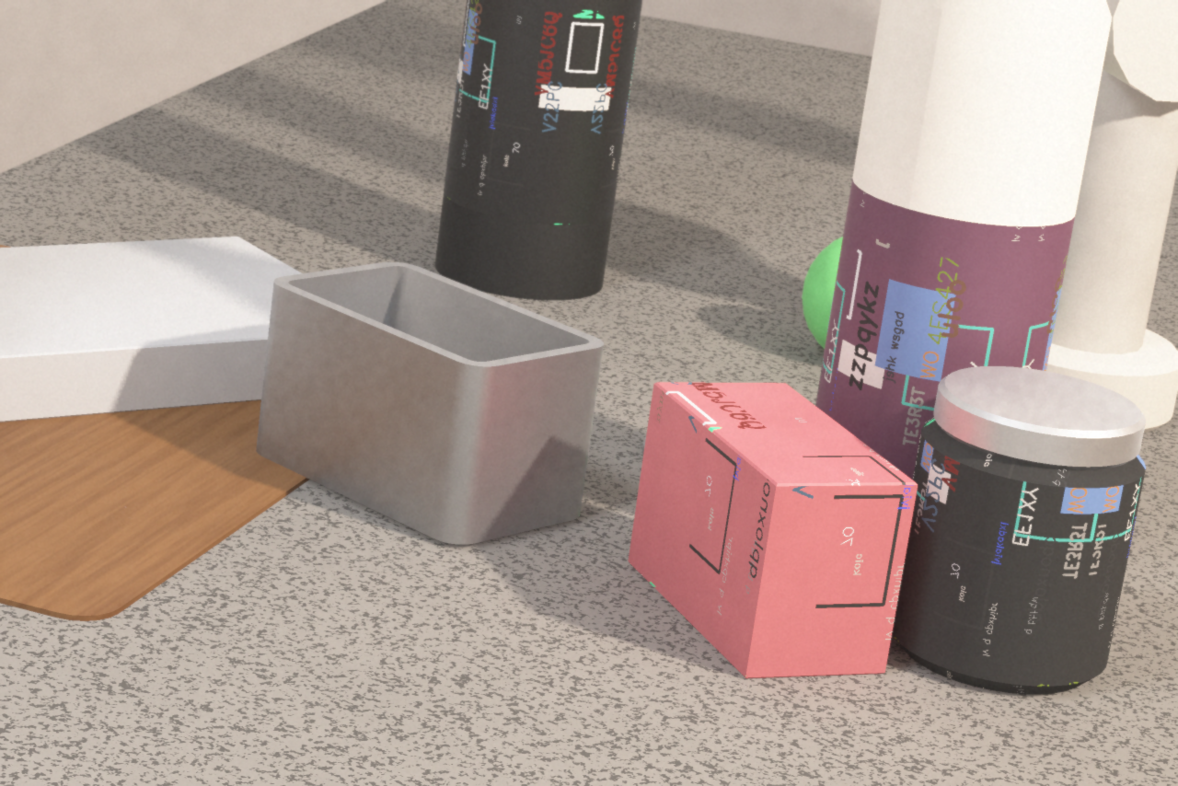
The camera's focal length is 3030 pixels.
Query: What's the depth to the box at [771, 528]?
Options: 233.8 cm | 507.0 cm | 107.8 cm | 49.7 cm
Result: 107.8 cm
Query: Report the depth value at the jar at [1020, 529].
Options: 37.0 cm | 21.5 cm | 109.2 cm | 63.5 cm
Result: 109.2 cm
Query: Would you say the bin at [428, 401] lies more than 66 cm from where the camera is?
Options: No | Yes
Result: Yes
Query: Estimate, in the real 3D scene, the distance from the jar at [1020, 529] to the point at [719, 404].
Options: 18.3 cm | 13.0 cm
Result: 13.0 cm
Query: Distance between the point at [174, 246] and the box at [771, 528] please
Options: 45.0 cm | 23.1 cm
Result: 45.0 cm
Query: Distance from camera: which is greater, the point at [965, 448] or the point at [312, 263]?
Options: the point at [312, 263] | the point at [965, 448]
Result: the point at [312, 263]
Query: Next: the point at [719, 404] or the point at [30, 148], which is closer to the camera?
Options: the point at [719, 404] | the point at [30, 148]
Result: the point at [719, 404]
